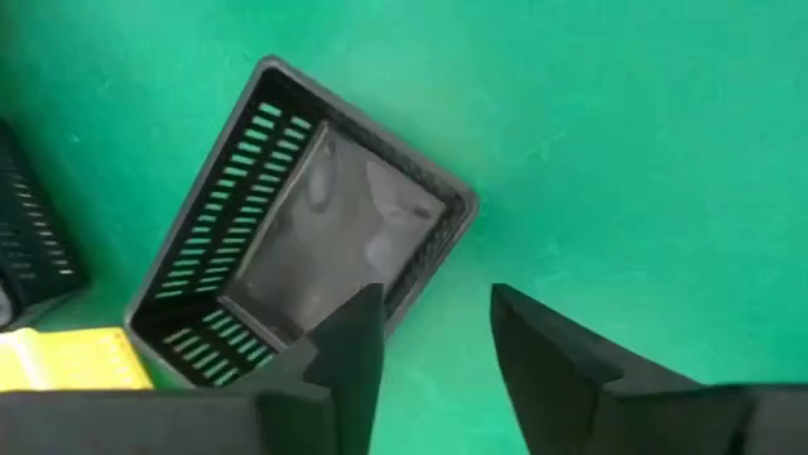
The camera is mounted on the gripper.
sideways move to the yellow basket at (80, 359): 19.4 centimeters to the left
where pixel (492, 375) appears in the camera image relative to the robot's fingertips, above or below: Below
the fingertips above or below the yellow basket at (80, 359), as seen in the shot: Above
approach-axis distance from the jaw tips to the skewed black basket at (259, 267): 12.3 centimeters
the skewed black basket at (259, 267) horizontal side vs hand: Left
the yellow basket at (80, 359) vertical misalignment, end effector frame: 8.9 centimeters down
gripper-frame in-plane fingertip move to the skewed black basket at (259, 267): 9.8 centimeters to the left; 4.7 centimeters down
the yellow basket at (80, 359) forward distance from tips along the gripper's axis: 9.1 centimeters
